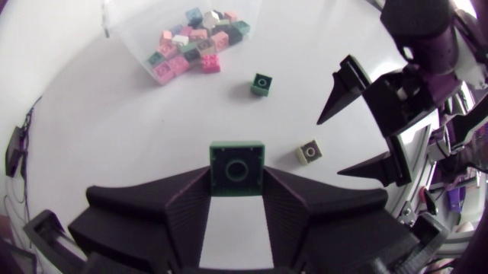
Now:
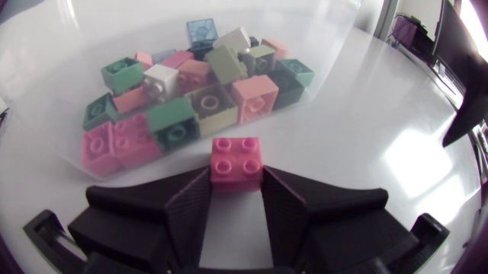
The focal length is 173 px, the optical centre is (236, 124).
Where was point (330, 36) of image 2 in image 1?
[247, 14]
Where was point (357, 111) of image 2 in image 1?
[277, 40]
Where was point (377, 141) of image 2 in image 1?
[286, 53]
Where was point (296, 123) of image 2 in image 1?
[241, 49]
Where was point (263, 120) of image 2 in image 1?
[226, 50]
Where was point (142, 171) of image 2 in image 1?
[182, 76]
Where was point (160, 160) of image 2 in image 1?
[188, 70]
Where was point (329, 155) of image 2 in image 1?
[255, 59]
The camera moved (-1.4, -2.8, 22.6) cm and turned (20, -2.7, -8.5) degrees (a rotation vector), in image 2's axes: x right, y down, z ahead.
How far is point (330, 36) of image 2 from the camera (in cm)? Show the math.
Same point in image 1: (247, 14)
Lens distortion: too large to triangulate
Depth ≈ 10.5 cm
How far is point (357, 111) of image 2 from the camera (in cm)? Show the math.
Same point in image 1: (277, 40)
Lens distortion: too large to triangulate
Depth ≈ 16.7 cm
